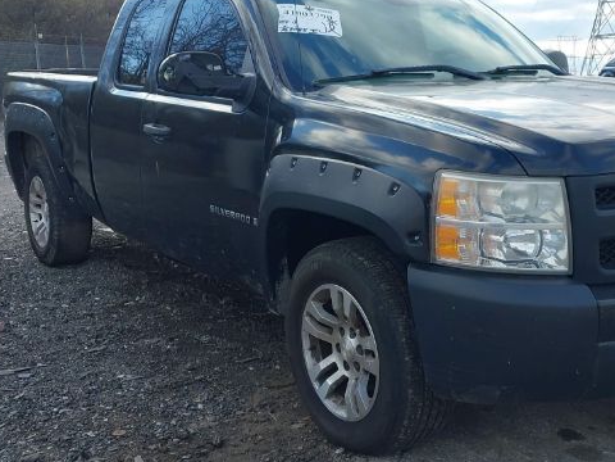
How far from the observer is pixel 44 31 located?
30140 millimetres

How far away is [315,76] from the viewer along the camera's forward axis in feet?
12.9

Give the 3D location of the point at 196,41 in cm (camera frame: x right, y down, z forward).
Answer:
(-57, -98, 461)

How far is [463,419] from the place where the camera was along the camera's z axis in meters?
3.83

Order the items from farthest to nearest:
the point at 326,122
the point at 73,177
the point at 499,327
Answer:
the point at 73,177 > the point at 326,122 > the point at 499,327

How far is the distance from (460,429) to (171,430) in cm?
125

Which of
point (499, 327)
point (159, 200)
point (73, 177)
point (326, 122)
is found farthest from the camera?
point (73, 177)

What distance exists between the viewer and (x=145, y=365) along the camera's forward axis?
15.2 feet

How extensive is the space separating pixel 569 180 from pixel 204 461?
1837 millimetres

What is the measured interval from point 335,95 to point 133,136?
1614mm

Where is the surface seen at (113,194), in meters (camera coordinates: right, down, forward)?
(-1.14, -0.22, 5.31)

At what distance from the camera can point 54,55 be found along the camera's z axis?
26479 millimetres

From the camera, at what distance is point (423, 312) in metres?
3.01

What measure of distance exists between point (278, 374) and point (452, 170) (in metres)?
1.91

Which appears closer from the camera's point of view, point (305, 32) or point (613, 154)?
point (613, 154)

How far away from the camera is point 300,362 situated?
3.74 m

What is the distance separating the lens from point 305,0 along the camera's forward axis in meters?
4.27

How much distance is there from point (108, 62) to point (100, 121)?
1.24 ft

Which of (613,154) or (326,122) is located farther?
(326,122)

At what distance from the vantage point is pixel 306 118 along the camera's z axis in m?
3.60

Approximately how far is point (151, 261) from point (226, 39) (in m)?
2.79

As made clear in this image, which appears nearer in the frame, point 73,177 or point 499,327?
point 499,327

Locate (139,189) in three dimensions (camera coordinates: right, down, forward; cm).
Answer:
(-92, -23, 494)
